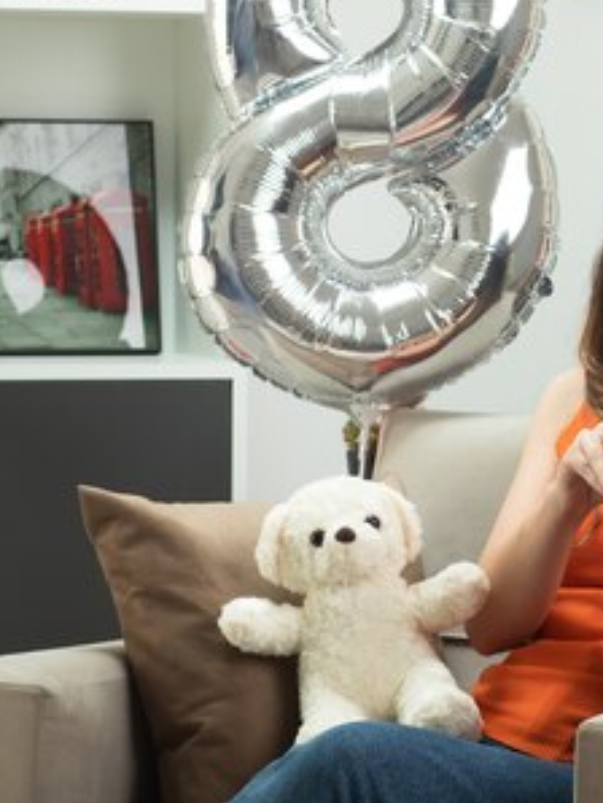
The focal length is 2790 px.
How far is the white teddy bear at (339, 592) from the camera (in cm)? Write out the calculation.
Opposite edges: (221, 608), (478, 608)
True size ≈ 24.1 cm
Apparent size = 478 - 221 = 257 px
Distance from the camera = focal length * true size / apparent size = 2790 * 24.1 / 257 = 261.6 cm
